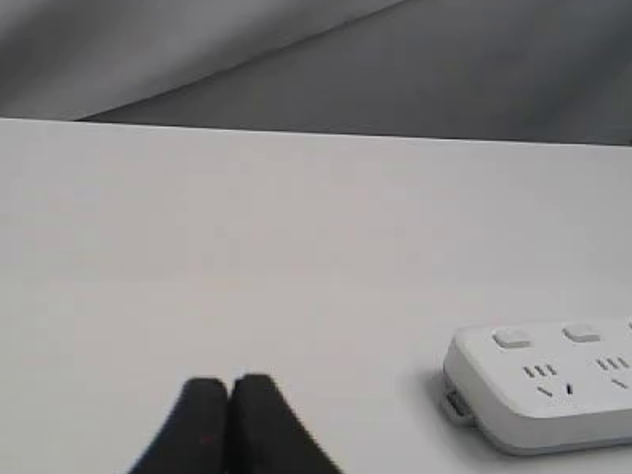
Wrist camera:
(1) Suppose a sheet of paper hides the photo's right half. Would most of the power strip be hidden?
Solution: yes
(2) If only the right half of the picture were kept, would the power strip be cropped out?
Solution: no
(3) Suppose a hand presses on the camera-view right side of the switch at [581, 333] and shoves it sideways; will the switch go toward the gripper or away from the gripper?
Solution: toward the gripper
